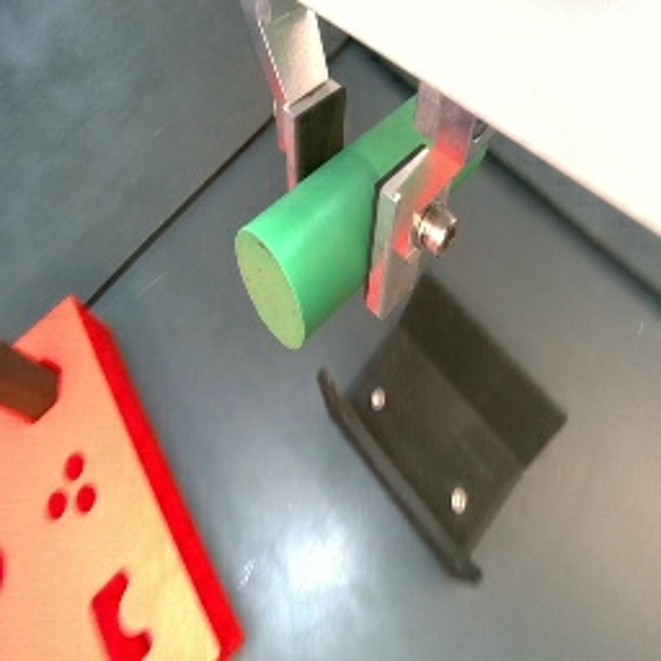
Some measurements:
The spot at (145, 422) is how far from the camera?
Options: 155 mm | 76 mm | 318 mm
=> 318 mm
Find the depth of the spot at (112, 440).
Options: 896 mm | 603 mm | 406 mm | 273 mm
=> 273 mm
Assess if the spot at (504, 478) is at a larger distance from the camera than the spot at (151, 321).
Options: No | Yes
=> No
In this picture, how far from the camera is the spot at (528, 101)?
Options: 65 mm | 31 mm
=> 65 mm
